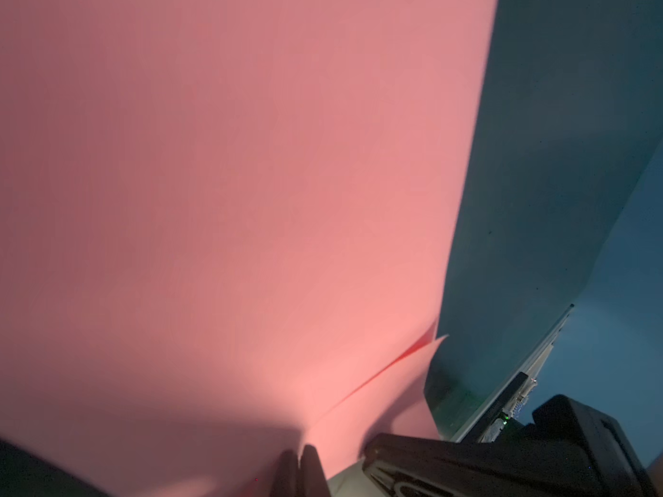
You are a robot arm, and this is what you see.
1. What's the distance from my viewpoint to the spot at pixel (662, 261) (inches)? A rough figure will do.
Approximately 19 inches
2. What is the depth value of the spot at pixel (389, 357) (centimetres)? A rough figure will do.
Approximately 12 centimetres
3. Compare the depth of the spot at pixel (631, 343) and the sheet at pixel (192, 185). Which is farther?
The spot at pixel (631, 343)
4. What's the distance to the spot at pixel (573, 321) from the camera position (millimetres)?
Approximately 561 millimetres
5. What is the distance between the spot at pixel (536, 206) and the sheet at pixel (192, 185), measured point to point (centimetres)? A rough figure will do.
Approximately 17 centimetres
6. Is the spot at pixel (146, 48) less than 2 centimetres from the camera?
No
